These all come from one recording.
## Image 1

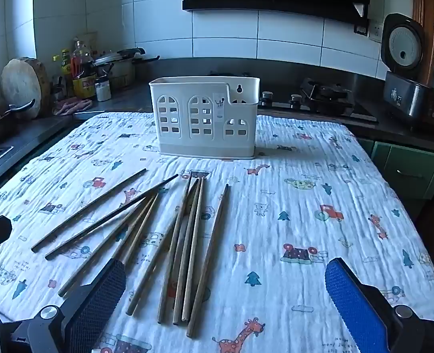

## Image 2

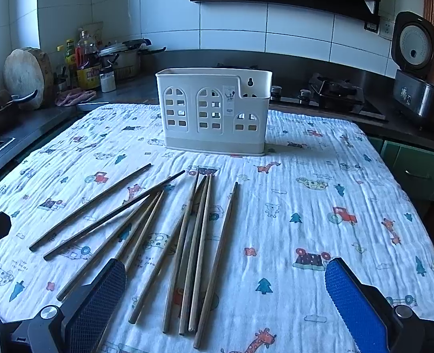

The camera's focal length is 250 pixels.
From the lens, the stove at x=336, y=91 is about 864 mm away.
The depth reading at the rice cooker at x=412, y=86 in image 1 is 691 mm.
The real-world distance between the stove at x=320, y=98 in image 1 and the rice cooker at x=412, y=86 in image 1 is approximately 405 mm.
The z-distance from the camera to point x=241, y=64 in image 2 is 1137 mm.
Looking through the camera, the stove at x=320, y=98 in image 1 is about 900 mm away.
